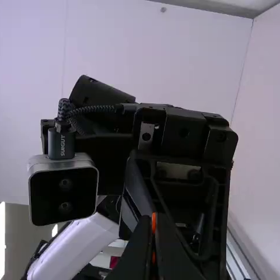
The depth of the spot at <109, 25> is 75.3 cm.
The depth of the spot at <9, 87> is 79.6 cm.
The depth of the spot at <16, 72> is 78.6 cm.
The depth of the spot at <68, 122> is 14.5 cm.
